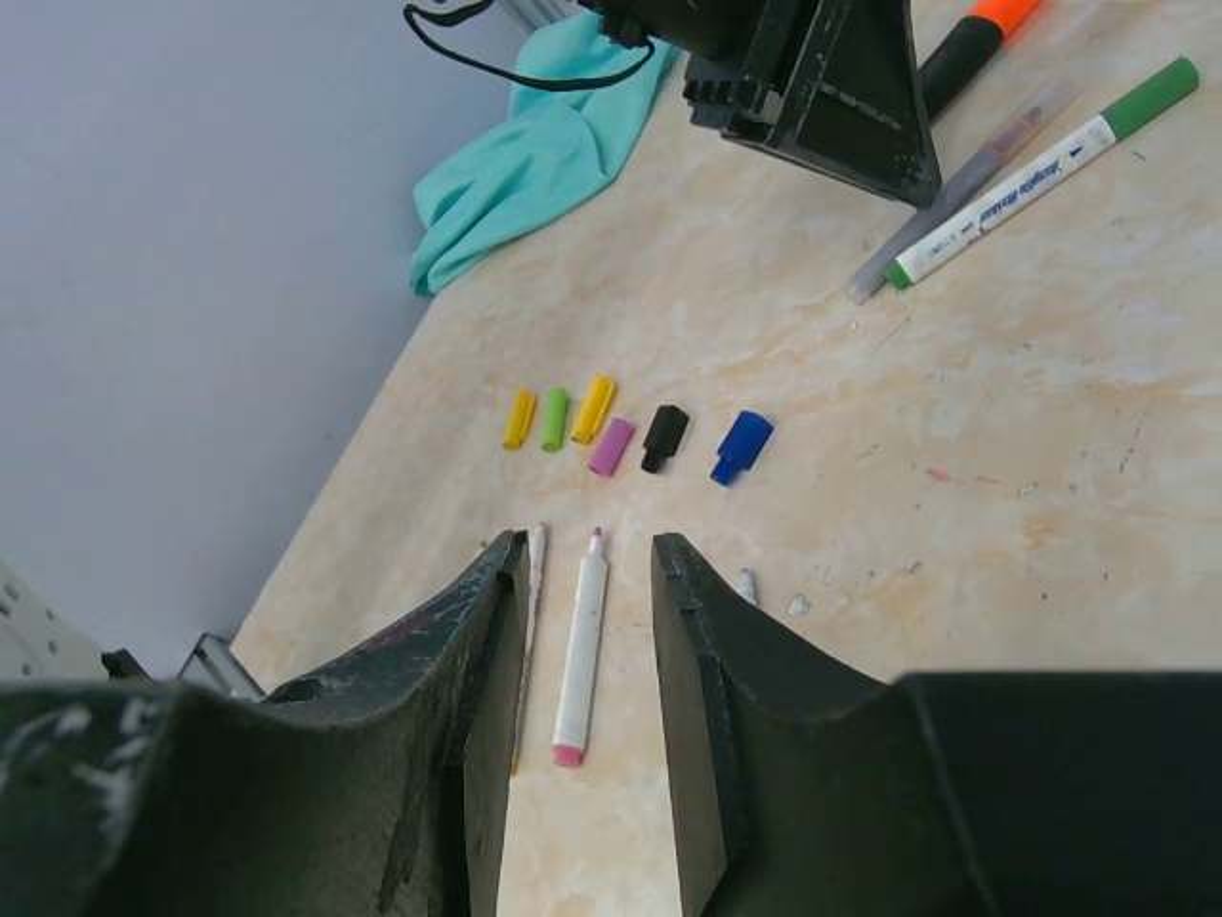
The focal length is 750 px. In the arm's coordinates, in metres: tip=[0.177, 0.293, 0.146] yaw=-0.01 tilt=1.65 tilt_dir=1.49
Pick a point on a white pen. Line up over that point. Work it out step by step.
White pen: pixel (569, 736)
Going straight down, the gripper lands at: (893, 778)
Offset right in the picture ≈ -0.120 m
Offset up in the picture ≈ 0.048 m
Picture right, in the arm's axes = (cos(yaw), sin(yaw)) = (cos(-0.01), sin(-0.01)) = (1.000, -0.010)
Picture up, in the arm's axes = (-sin(yaw), cos(yaw)) = (0.010, 1.000)
Move = offset right * picture right + offset up * picture up = -0.120 * (1.000, -0.010) + 0.048 * (0.010, 1.000) = (-0.120, 0.049) m
New position = tip + move = (0.177, 0.293) + (-0.120, 0.049) = (0.057, 0.342) m
Length of the move = sqrt((-0.120)^2 + 0.049^2) = 0.130 m
Lined up already (within 0.02 m)? 0.130 >= 0.02, so no
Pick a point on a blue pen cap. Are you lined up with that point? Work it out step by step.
Blue pen cap: pixel (749, 434)
Going straight down, the gripper lands at: (893, 778)
Offset right in the picture ≈ -0.013 m
Offset up in the picture ≈ 0.146 m
Picture right, in the arm's axes = (cos(yaw), sin(yaw)) = (cos(-0.01), sin(-0.01)) = (1.000, -0.010)
Picture up, in the arm's axes = (-sin(yaw), cos(yaw)) = (0.010, 1.000)
Move = offset right * picture right + offset up * picture up = -0.013 * (1.000, -0.010) + 0.146 * (0.010, 1.000) = (-0.012, 0.146) m
New position = tip + move = (0.177, 0.293) + (-0.012, 0.146) = (0.165, 0.439) m
Length of the move = sqrt((-0.012)^2 + 0.146^2) = 0.146 m
Lined up (within 0.02 m)? 0.146 >= 0.02, so no
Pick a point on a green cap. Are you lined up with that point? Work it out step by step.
Green cap: pixel (558, 400)
Going straight down, the gripper lands at: (893, 778)
Offset right in the picture ≈ -0.127 m
Offset up in the picture ≈ 0.255 m
Picture right, in the arm's axes = (cos(yaw), sin(yaw)) = (cos(-0.01), sin(-0.01)) = (1.000, -0.010)
Picture up, in the arm's axes = (-sin(yaw), cos(yaw)) = (0.010, 1.000)
Move = offset right * picture right + offset up * picture up = -0.127 * (1.000, -0.010) + 0.255 * (0.010, 1.000) = (-0.124, 0.256) m
New position = tip + move = (0.177, 0.293) + (-0.124, 0.256) = (0.053, 0.549) m
Length of the move = sqrt((-0.124)^2 + 0.256^2) = 0.284 m
Lined up (within 0.02 m)? 0.284 >= 0.02, so no
